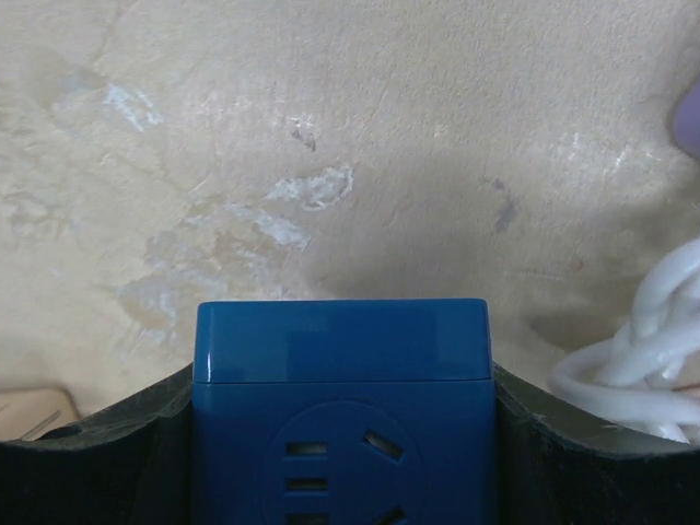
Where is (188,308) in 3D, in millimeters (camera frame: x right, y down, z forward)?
(-66, 19, 194)

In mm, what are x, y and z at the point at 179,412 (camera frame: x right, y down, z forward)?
(-31, 27, 86)

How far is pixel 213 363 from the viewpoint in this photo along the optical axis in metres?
0.094

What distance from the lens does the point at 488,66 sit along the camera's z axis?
14.2cm

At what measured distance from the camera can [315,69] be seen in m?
0.154

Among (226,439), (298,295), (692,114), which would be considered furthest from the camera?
(298,295)

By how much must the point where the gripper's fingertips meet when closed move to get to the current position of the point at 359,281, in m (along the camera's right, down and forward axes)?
(0.004, -0.021, 0.024)

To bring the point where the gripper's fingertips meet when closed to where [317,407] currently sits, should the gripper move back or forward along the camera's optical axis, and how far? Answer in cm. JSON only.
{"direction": "back", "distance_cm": 5.6}

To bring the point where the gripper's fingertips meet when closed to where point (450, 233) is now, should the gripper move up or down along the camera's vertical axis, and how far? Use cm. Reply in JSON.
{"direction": "up", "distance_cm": 3.8}

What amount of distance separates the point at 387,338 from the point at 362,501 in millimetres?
31

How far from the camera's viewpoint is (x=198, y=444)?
0.091 meters

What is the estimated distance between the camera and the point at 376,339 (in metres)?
0.095

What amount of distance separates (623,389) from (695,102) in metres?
0.076

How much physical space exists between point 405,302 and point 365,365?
0.015 m

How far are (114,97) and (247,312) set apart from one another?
123mm

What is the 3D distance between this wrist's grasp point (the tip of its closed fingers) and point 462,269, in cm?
4.9

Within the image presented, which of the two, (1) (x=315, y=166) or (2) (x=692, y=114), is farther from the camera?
(1) (x=315, y=166)

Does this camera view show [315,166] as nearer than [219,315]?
No

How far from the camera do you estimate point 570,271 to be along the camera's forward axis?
0.503ft

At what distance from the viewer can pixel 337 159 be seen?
0.161 m

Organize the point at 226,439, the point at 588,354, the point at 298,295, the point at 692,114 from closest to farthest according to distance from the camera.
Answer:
the point at 226,439
the point at 692,114
the point at 588,354
the point at 298,295

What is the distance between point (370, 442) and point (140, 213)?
138mm

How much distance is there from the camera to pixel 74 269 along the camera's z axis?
20.2cm

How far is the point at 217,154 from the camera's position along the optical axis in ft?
0.560

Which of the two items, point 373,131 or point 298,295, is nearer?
point 373,131

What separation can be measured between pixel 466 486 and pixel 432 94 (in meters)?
0.111

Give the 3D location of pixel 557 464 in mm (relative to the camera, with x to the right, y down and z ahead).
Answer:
(30, 29, 68)
